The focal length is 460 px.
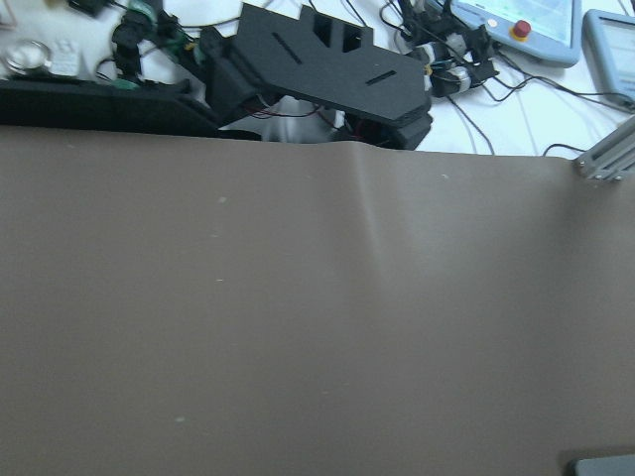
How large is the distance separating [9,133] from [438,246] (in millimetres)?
448

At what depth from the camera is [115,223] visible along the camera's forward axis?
1.422 ft

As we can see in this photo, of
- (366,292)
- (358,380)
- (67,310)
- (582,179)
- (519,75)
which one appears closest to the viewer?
(67,310)

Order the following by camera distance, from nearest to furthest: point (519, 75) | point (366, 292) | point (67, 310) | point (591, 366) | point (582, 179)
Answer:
1. point (67, 310)
2. point (366, 292)
3. point (591, 366)
4. point (582, 179)
5. point (519, 75)

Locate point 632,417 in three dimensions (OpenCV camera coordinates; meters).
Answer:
(0.346, 0.195, 0.504)

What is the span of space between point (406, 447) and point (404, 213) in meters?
0.242

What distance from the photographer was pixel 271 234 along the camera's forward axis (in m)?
0.470

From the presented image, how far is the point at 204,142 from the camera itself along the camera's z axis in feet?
1.597

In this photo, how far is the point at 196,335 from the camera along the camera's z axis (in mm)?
417

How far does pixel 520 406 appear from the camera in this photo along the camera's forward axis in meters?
0.475

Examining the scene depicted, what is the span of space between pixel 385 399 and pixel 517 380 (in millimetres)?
152

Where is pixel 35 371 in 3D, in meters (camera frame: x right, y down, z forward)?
(-0.230, 0.106, 0.374)

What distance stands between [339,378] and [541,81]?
0.582 meters

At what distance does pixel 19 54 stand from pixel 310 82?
29.8cm

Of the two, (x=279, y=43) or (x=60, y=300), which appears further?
(x=279, y=43)

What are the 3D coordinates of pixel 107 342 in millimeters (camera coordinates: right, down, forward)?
(-181, 88, 396)

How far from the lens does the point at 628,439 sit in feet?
1.618

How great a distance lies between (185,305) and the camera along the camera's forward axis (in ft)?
1.389

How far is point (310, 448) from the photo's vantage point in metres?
0.409

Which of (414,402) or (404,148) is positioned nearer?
(414,402)

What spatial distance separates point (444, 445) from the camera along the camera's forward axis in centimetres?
44.0

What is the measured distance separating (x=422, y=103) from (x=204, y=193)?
0.263m

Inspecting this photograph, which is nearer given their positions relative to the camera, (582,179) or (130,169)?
(130,169)
